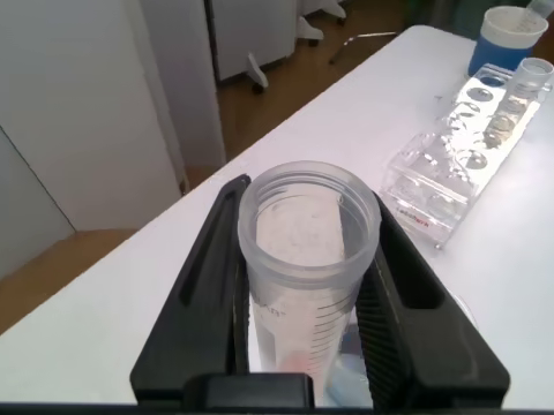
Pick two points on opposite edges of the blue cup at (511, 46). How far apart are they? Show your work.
Real size ≈ 6.9 cm
Opposite edges: (479, 36), (530, 52)
Size in pixels = sqrt((530 - 479)^2 + (52 - 36)^2) = 53 px
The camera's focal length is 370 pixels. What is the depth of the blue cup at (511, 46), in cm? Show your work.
Depth = focal length * real size / size in pixels = 370 * 6.9 / 53 = 48.2 cm
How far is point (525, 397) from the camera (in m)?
0.29
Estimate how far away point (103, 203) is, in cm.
115.1
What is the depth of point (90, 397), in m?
0.30
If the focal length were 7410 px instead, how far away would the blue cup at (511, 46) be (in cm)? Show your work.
Depth = focal length * real size / size in pixels = 7410 * 6.9 / 53 = 964.7 cm
